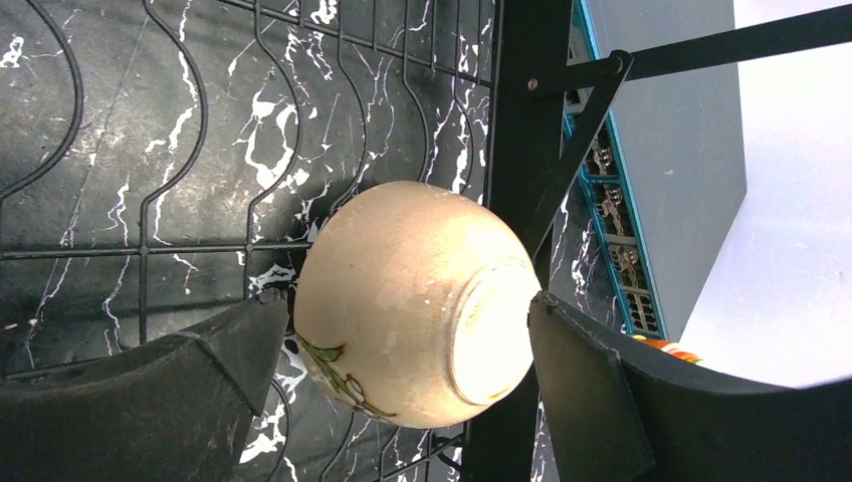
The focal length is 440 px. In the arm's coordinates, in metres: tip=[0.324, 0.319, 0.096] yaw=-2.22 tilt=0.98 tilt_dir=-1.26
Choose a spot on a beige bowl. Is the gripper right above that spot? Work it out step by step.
Beige bowl: pixel (418, 283)
Going straight down, the gripper lands at: (403, 297)
Gap right in the picture ≈ 0.005 m
Gap up in the picture ≈ 0.004 m
Picture right, in the arm's axes = (cos(yaw), sin(yaw)) = (cos(-2.22), sin(-2.22)) = (-0.605, -0.797)
Picture up, in the arm's axes = (-sin(yaw), cos(yaw)) = (0.797, -0.605)
Move = gap right · picture right + gap up · picture up = 0.005 · (-0.605, -0.797) + 0.004 · (0.797, -0.605) = (0.000, -0.006) m
New position = tip + move = (0.324, 0.319) + (0.000, -0.006) = (0.324, 0.313) m
Distance to move = √(0.000² + (-0.006)²) = 0.006 m
Lined up (within 0.02 m)? 0.006 < 0.02, so yes
